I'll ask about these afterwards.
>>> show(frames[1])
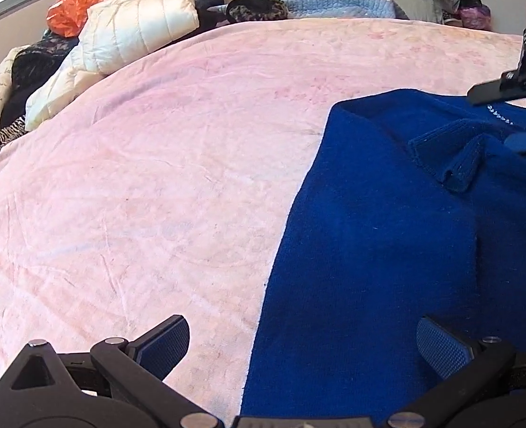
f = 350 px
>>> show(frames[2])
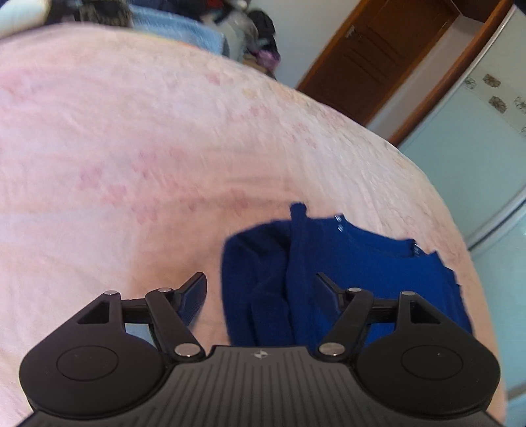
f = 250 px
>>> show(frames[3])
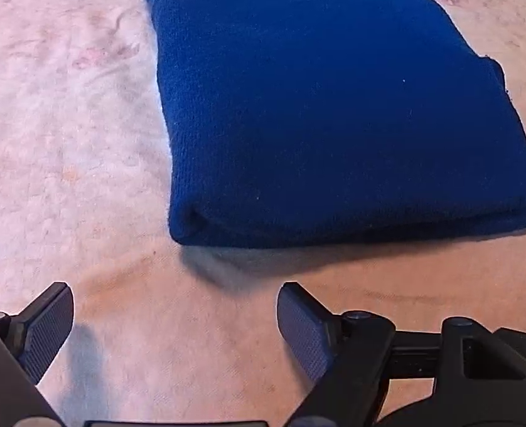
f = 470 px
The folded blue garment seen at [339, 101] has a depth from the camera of 218 mm.
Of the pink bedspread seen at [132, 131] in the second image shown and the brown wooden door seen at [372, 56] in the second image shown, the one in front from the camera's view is the pink bedspread.
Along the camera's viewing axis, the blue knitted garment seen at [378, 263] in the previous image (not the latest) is 246 mm out.
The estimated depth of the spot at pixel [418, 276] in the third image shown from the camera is 199 mm.
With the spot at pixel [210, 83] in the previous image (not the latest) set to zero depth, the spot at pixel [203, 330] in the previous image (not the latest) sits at -201 mm.
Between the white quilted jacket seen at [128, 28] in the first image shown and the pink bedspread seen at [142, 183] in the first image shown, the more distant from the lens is the white quilted jacket.
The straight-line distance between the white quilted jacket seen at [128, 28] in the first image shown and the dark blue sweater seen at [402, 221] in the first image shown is 748 mm.
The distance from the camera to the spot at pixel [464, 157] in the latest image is 213 mm.
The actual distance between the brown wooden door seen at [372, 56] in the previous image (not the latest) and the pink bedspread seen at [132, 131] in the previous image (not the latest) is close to 2453 mm.
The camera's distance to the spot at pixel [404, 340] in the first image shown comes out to 159 mm.
